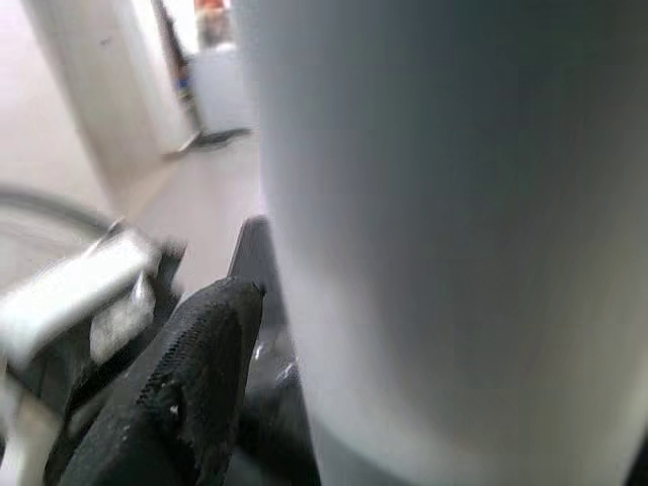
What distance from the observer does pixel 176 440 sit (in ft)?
0.198

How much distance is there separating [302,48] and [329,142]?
11mm

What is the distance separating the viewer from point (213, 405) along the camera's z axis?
2.64 inches

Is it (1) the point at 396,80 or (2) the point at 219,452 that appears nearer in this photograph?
(1) the point at 396,80

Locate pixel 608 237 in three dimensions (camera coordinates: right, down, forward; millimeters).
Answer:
(37, 0, 54)

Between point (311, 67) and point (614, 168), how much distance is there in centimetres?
3.9

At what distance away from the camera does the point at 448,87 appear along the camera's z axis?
4.6cm

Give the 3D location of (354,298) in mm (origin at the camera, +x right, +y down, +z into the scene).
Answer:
(5, 9, 62)

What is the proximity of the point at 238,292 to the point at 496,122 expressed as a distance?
0.054 m

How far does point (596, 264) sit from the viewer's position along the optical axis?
0.180 feet

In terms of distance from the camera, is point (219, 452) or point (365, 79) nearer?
point (365, 79)

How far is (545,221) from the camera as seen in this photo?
0.052 m

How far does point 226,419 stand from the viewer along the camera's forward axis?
7.1cm

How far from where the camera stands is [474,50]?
44 millimetres

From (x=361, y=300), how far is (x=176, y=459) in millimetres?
35

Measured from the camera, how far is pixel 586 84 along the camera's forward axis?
0.150 ft

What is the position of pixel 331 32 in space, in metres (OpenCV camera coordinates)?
(0.001, -0.023, 0.046)

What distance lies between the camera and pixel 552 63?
0.147ft

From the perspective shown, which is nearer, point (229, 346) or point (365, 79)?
point (365, 79)
